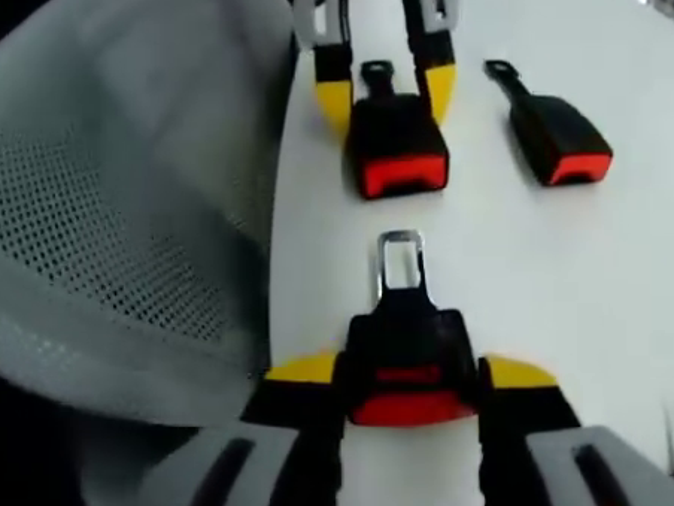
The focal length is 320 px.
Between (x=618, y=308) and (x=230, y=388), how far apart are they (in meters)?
0.20

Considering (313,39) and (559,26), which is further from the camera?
(559,26)

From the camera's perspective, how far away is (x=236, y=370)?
0.466ft

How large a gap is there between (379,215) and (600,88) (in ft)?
0.90

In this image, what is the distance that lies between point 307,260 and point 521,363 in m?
0.11

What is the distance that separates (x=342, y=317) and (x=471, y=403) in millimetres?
71

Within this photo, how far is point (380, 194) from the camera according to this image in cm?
16.9

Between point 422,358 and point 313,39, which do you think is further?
point 313,39

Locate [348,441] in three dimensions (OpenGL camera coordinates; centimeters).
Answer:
(0.1, -8.3, -12.2)

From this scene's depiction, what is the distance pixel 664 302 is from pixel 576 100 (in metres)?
0.19

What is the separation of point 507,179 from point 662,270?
0.12 meters

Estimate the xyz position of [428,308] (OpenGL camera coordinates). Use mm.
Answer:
(38, -24, -129)

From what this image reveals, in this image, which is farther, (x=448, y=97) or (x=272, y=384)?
(x=448, y=97)

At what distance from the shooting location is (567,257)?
138 millimetres

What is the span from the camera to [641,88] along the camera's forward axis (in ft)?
0.64

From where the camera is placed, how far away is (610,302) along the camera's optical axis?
12.0 centimetres

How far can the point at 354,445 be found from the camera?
12.0 cm

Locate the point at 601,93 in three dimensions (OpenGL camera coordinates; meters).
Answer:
(0.253, 0.154, -0.196)

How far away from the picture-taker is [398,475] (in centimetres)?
11.0

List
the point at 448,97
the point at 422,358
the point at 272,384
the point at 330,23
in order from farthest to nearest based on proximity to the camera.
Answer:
the point at 448,97 → the point at 330,23 → the point at 422,358 → the point at 272,384

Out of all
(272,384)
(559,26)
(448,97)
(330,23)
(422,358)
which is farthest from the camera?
(559,26)

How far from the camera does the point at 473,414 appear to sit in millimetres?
104

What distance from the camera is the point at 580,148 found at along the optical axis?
133 millimetres
